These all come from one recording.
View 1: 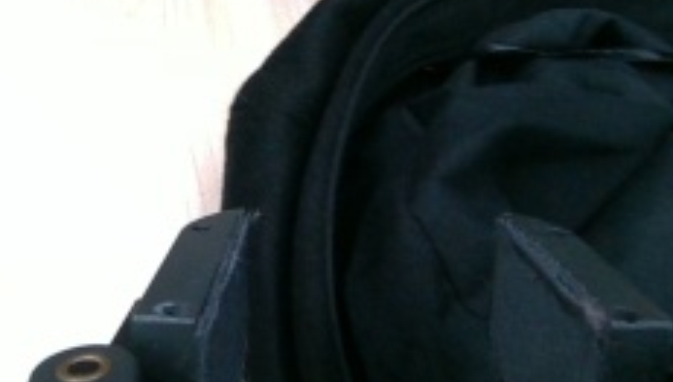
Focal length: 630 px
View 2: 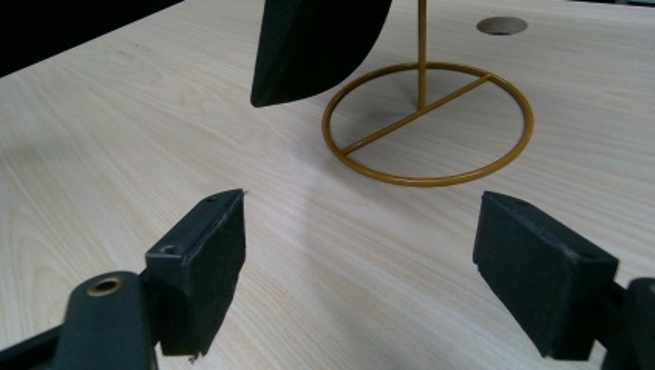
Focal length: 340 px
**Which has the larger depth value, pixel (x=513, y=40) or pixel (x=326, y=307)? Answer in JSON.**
{"result": "pixel (x=513, y=40)"}

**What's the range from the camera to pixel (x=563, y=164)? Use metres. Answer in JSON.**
{"result_m": 0.213}

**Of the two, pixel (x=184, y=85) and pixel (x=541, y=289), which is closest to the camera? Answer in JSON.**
{"result": "pixel (x=541, y=289)"}

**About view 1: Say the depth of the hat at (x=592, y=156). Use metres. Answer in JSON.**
{"result_m": 0.184}

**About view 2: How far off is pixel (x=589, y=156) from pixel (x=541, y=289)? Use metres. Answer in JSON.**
{"result_m": 0.191}

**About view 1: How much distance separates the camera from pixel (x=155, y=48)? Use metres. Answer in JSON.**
{"result_m": 0.233}

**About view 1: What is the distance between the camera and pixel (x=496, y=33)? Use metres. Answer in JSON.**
{"result_m": 0.204}

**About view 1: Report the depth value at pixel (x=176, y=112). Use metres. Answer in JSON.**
{"result_m": 0.220}

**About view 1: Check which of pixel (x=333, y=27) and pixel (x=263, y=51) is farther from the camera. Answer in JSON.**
{"result": "pixel (x=263, y=51)"}

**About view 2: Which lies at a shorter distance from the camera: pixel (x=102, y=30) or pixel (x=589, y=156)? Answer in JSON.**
{"result": "pixel (x=589, y=156)"}

